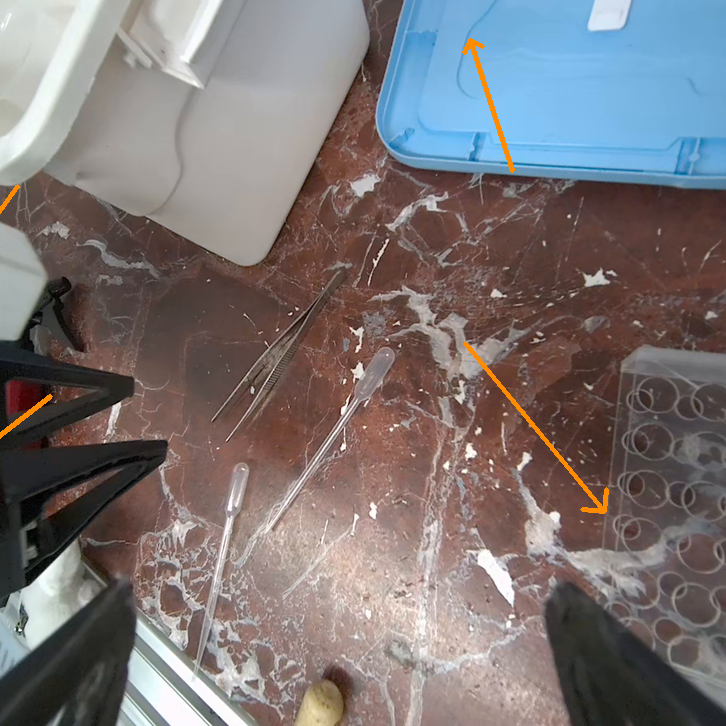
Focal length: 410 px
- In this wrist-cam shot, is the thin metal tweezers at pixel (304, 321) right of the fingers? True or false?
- false
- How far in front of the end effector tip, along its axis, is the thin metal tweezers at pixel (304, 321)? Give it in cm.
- 21.2 centimeters
